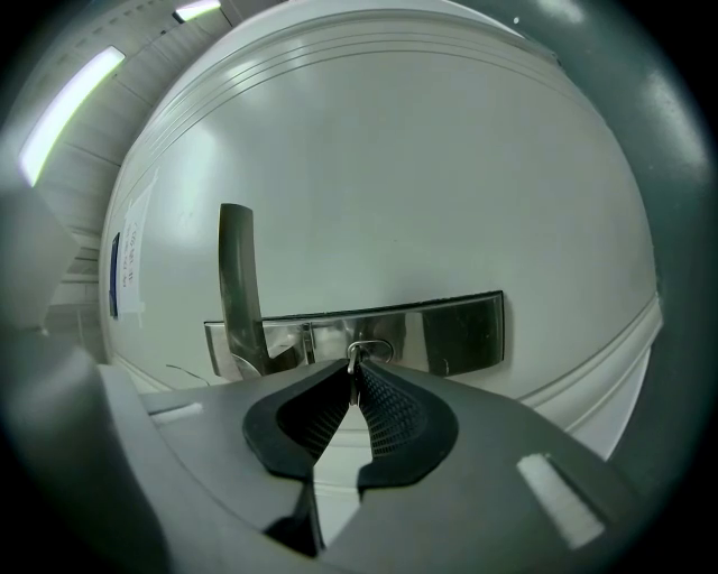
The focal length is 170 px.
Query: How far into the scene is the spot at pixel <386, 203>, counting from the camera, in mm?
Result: 141 mm
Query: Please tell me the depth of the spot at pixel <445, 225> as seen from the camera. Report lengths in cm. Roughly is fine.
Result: 14 cm
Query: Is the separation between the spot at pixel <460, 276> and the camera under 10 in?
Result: yes
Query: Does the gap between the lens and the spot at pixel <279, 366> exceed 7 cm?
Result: yes
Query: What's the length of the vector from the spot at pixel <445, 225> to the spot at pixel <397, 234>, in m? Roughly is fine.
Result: 0.04 m
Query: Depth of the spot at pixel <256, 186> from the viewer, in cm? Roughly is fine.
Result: 16 cm
